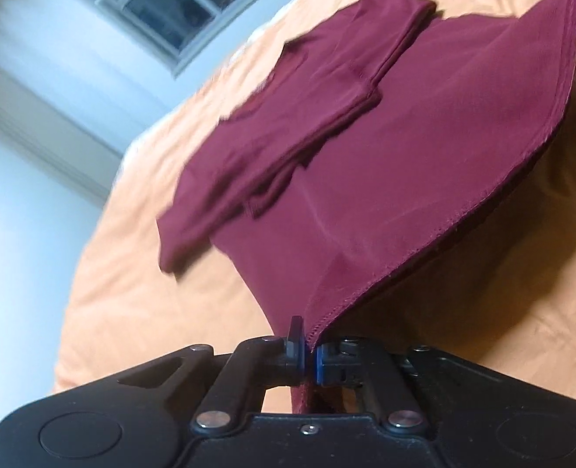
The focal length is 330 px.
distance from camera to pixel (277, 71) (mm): 512
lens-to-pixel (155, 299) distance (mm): 434
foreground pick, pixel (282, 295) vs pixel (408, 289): pixel (408, 289)
